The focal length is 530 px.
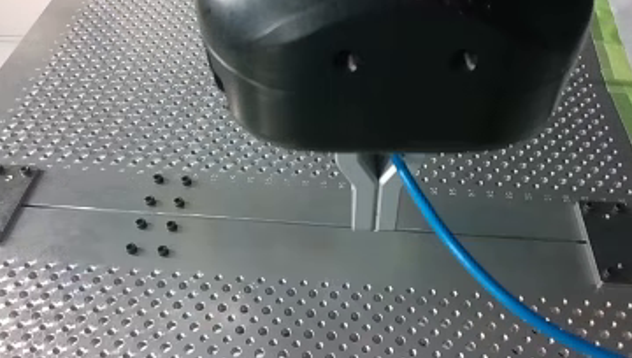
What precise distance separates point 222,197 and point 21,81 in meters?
0.332

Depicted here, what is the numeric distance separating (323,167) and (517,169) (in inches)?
8.49

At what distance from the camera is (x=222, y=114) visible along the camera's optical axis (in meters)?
0.651

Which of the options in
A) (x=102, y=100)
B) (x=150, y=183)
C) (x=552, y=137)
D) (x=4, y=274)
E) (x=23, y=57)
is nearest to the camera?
(x=4, y=274)

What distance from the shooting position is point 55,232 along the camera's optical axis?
53.7 centimetres

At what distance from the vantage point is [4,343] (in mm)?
460

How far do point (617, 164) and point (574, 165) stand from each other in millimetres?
49

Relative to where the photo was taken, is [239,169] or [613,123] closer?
[239,169]

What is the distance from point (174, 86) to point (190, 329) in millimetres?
337

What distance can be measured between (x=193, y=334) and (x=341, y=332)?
128 millimetres

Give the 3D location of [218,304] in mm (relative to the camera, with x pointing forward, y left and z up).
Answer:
(482, 88, -113)

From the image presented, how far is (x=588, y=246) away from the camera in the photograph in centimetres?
51.8

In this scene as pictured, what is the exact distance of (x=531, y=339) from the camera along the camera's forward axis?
0.458 metres

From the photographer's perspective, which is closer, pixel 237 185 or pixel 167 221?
pixel 167 221

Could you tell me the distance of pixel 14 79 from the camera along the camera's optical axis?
0.696 meters

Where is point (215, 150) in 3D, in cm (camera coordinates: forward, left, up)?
(61.2, 11.5, 3.3)

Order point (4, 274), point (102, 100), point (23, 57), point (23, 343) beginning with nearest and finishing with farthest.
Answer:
1. point (23, 343)
2. point (4, 274)
3. point (102, 100)
4. point (23, 57)

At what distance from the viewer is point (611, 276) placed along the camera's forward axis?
491mm

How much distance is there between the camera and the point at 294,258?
51.4cm

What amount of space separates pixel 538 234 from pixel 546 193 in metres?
0.058

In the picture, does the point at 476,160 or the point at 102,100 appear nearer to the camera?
the point at 476,160

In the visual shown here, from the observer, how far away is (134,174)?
0.588m

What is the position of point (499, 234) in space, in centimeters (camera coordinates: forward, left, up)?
(53.1, -18.5, -5.6)
